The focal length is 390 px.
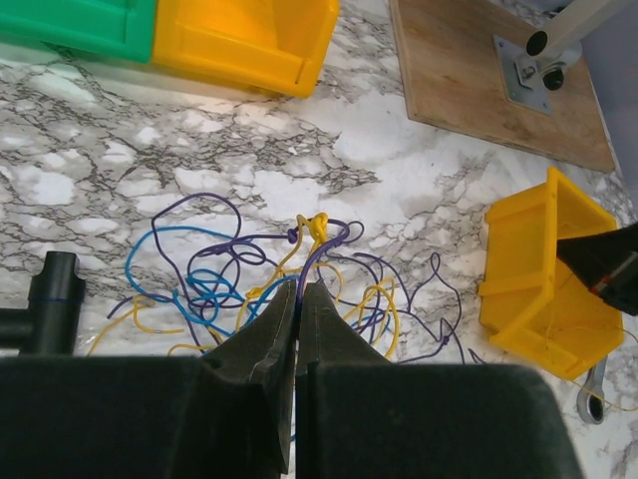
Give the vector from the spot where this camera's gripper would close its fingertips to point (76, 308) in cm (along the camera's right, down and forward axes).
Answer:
(-12.5, 1.6, 5.8)

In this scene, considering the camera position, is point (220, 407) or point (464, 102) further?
point (464, 102)

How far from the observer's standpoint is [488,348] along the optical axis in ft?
1.268

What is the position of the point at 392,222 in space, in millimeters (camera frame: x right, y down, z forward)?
(65, -21, 363)

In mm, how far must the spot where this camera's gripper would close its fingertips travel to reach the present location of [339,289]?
167

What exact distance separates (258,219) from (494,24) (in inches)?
18.45

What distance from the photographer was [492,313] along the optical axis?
374mm

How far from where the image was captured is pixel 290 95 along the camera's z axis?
1.023 feet

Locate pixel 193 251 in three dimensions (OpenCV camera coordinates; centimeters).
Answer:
(-8.6, 0.5, 26.4)

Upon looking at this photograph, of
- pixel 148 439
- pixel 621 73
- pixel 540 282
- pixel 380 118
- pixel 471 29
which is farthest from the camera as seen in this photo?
pixel 621 73

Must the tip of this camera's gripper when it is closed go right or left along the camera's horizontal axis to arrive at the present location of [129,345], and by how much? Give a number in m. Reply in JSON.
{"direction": "left", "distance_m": 0.108}

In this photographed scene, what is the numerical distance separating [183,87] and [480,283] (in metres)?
0.329

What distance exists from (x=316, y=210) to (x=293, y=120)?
0.081 metres

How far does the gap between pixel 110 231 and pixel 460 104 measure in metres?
0.387

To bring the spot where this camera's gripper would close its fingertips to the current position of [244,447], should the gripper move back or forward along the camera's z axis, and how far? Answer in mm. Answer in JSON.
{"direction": "back", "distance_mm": 93}

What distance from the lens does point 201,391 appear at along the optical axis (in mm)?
39

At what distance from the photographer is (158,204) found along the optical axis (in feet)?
0.851

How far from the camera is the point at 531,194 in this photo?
39.0 cm

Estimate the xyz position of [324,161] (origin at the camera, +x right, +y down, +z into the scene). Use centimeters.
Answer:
(0.2, -7.2, 34.0)

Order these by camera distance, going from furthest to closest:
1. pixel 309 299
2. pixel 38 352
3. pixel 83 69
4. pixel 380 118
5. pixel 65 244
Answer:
pixel 380 118, pixel 83 69, pixel 65 244, pixel 38 352, pixel 309 299

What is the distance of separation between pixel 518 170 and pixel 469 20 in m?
0.204

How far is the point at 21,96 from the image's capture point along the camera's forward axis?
0.234 m

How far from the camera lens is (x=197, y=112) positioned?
290mm

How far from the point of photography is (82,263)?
0.229 metres

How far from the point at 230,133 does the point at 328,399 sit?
0.295m

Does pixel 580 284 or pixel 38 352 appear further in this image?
pixel 580 284

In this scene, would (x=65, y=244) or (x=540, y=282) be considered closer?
(x=65, y=244)
